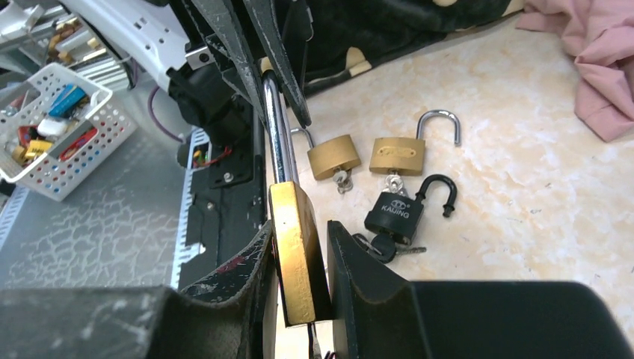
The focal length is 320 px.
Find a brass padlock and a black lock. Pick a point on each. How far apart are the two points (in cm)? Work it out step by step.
Brass padlock: at (333, 156), depth ≈ 44.0 cm
Black lock: at (392, 218), depth ≈ 36.0 cm
Gap in the image plane ≈ 9.7 cm
Depth gap = 44.0 − 36.0 = 8.0 cm
Straight-line distance = √(gap in the image plane² + depth gap²) = √(9.7² + 8.0²) = 12.6 cm
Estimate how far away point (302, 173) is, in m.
0.464
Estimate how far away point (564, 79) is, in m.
0.431
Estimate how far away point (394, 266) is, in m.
0.358
